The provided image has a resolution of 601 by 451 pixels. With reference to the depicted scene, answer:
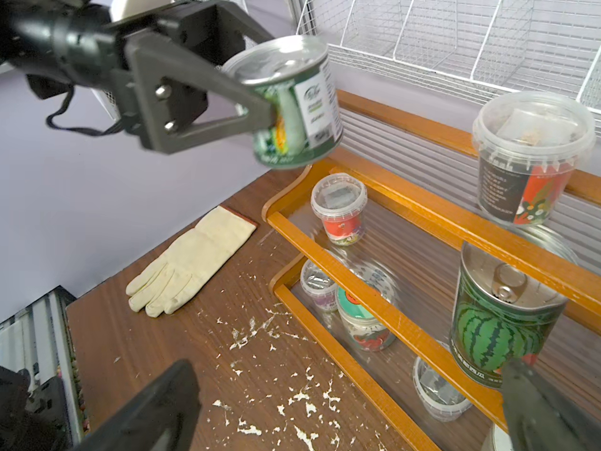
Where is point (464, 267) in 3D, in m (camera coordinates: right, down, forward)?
(0.117, 0.027, 0.216)

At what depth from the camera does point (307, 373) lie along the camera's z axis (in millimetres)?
487

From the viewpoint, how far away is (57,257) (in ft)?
2.36

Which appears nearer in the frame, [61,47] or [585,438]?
[585,438]

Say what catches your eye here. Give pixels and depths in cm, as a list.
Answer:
- striped tin (302, 113): 19.7 cm
- watermelon tin (494, 336): 21.9 cm
- top cup (528, 158): 16.7 cm

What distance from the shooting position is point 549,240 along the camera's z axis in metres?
0.20

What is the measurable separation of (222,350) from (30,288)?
44.0 cm

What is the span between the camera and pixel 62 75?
0.712 ft

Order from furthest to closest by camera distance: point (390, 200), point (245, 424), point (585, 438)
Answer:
point (245, 424), point (390, 200), point (585, 438)

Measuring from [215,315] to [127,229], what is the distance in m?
0.32

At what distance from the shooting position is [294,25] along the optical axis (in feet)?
2.49

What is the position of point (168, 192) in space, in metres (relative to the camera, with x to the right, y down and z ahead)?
(-0.297, -0.074, 0.783)

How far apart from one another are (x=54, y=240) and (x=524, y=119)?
2.653ft

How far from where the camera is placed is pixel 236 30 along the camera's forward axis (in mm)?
228

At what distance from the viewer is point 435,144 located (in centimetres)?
29.3

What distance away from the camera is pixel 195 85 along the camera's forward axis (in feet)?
0.61

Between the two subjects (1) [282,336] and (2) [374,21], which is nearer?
(1) [282,336]

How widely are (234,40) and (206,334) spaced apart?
0.47 meters
